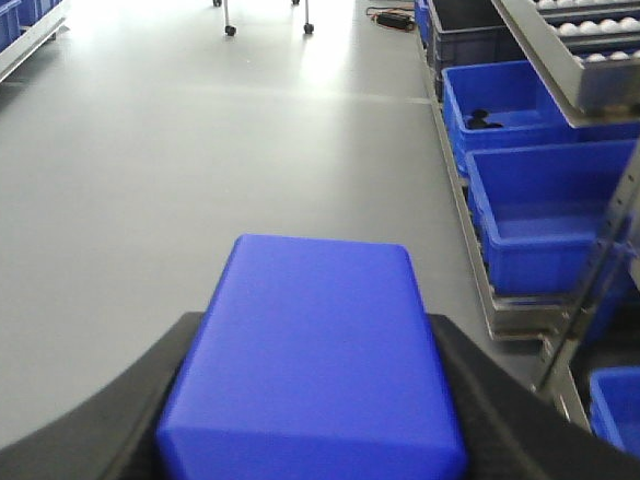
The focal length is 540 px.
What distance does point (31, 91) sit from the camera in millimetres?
2354

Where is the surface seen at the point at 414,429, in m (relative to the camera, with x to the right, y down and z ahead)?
(0.014, 0.028, 0.082)

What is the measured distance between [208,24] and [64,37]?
753mm

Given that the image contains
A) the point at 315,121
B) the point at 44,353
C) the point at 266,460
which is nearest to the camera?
the point at 266,460

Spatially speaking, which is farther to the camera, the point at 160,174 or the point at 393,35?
the point at 393,35

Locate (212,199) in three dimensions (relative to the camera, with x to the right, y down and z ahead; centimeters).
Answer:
(-35.8, -13.6, 179.7)

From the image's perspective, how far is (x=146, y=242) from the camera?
1.636 m

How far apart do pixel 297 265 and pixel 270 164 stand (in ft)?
6.137

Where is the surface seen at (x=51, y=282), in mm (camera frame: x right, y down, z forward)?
(-742, 117, 1508)

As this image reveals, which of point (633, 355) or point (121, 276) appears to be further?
point (121, 276)

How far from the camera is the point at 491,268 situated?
3.899ft

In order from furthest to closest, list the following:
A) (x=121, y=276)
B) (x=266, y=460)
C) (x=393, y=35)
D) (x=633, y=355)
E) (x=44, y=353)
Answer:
(x=393, y=35)
(x=121, y=276)
(x=44, y=353)
(x=633, y=355)
(x=266, y=460)

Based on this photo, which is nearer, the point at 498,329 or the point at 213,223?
the point at 498,329

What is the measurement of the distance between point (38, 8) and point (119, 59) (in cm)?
39.9

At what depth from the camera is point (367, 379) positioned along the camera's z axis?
9.1 centimetres

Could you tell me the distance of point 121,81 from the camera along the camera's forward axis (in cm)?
243.9

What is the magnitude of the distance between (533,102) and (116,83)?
1.766 m

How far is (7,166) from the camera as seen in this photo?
1923 mm

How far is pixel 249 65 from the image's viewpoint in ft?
8.526

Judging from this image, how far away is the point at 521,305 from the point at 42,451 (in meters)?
1.207

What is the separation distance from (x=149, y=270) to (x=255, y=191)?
467mm

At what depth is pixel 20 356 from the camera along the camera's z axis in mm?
1319

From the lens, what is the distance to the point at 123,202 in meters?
1.779
